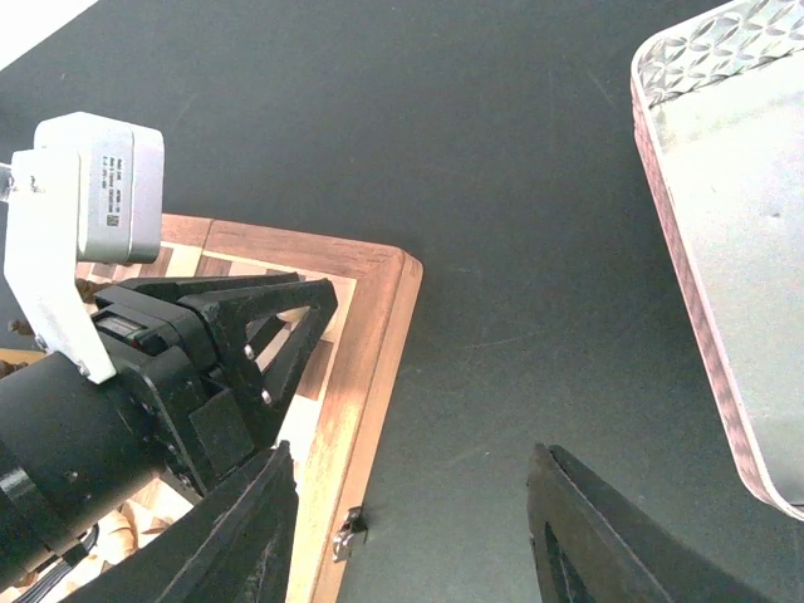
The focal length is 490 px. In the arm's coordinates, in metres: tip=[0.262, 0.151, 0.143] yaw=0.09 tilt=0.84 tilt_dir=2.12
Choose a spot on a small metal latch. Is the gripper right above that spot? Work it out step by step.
Small metal latch: pixel (346, 534)
Going straight down, the gripper lands at: (548, 457)
Offset right in the picture ~ -0.095 m
Offset up in the picture ~ -0.036 m
Picture right, in the arm's axes = (cos(yaw), sin(yaw)) = (cos(0.09), sin(0.09)) = (0.996, 0.090)
Picture up, in the arm's axes = (-sin(yaw), cos(yaw)) = (-0.090, 0.996)
Move = offset right * picture right + offset up * picture up = -0.095 * (0.996, 0.090) + (-0.036) * (-0.090, 0.996) = (-0.091, -0.044) m
Target = tip + move = (0.262, 0.151) + (-0.091, -0.044) = (0.171, 0.107) m
Length of the move = sqrt((-0.091)**2 + (-0.044)**2) = 0.101 m
Lined up (within 0.02 m)? 0.101 >= 0.02, so no
